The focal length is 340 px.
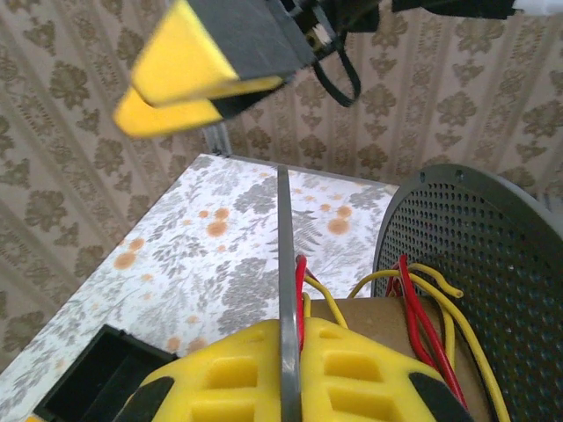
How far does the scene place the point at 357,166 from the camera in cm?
79.9

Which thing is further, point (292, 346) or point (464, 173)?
point (464, 173)

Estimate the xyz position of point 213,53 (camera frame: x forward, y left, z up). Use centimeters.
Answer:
(12.7, 2.7, 5.9)

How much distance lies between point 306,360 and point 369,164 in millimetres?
749

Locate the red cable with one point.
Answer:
[416,303]

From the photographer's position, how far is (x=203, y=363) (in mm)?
70

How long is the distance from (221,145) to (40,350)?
578mm

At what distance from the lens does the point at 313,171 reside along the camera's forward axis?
782 millimetres

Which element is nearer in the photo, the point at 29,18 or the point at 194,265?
the point at 29,18

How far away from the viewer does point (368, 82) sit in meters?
0.648

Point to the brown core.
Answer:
(373, 316)

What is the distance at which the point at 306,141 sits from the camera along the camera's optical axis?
2.641 ft

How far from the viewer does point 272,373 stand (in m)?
0.065

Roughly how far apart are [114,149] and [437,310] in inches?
25.07

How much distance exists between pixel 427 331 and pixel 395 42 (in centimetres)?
59.1

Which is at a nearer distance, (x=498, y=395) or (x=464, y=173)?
(x=498, y=395)

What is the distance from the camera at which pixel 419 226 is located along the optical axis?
14.8 cm

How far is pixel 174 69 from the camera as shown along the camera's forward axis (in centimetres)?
13.1

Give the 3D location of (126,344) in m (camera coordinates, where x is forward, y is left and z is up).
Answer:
(0.467, 0.217, -0.182)
